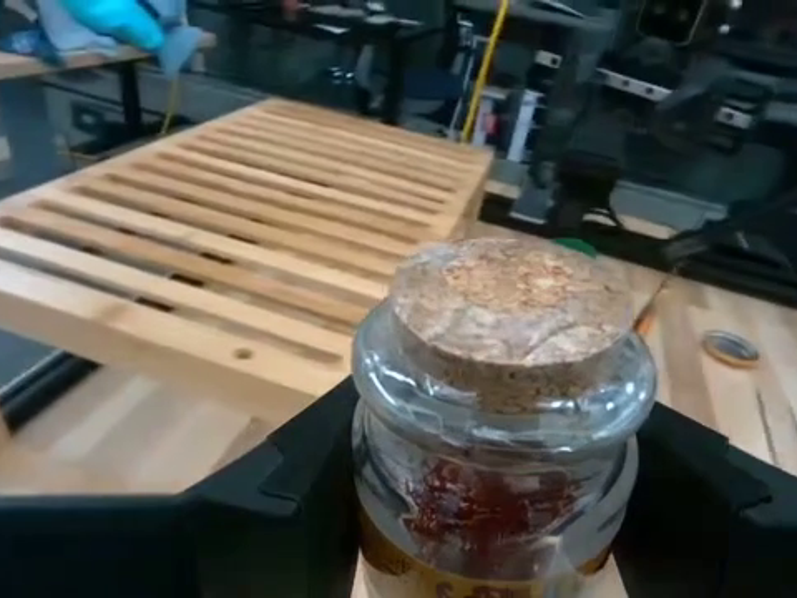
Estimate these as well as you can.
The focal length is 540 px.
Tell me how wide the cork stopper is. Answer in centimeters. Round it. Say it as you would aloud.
three centimetres
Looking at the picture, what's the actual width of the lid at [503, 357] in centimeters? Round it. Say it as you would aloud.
four centimetres
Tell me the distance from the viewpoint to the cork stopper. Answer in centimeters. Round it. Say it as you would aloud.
seven centimetres
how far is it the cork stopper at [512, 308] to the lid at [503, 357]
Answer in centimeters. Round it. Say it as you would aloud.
one centimetre
